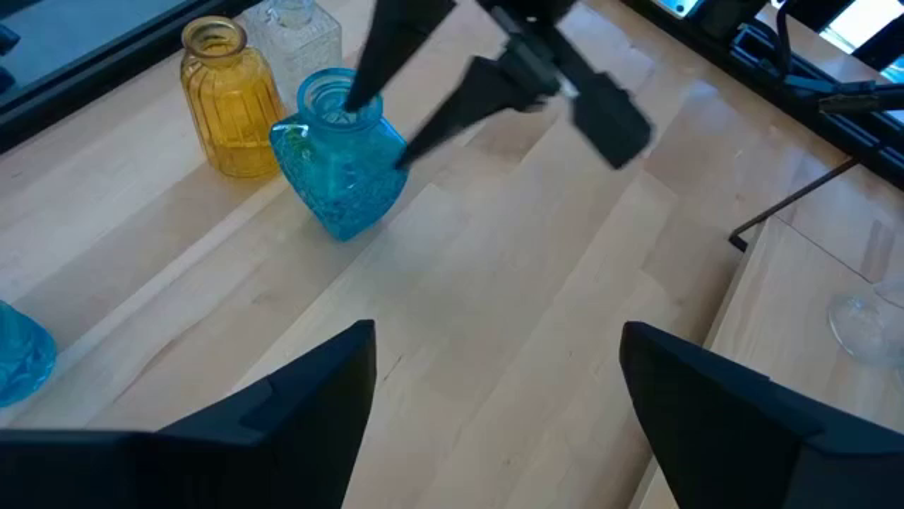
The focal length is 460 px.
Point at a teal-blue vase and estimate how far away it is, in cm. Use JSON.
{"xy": [336, 147], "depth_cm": 26.6}
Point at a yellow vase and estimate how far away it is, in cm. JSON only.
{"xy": [228, 77], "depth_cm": 28.4}
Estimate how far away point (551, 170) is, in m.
0.425
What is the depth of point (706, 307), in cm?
40.0
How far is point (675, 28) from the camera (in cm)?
53.6
